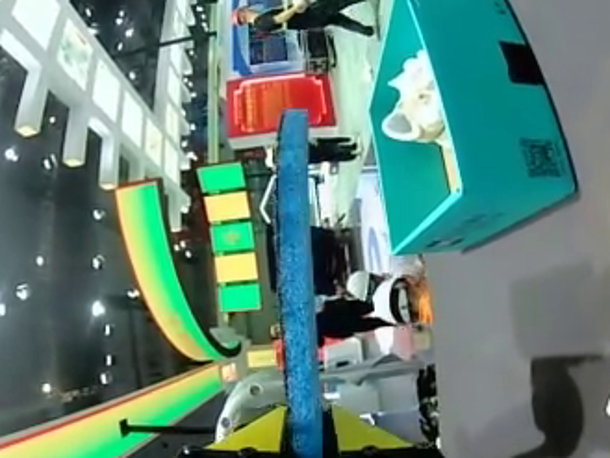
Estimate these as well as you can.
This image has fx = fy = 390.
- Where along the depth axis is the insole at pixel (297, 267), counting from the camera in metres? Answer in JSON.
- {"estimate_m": 0.10}
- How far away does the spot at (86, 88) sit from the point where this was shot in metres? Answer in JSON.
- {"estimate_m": 6.36}
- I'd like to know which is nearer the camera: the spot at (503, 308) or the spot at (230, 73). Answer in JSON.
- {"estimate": "spot at (503, 308)"}
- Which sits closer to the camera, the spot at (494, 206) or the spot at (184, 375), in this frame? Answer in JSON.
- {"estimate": "spot at (494, 206)"}
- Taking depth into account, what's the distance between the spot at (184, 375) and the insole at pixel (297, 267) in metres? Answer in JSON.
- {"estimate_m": 8.93}
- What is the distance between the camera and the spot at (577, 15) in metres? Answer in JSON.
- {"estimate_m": 0.28}
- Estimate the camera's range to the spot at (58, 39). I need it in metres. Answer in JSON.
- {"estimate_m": 5.49}
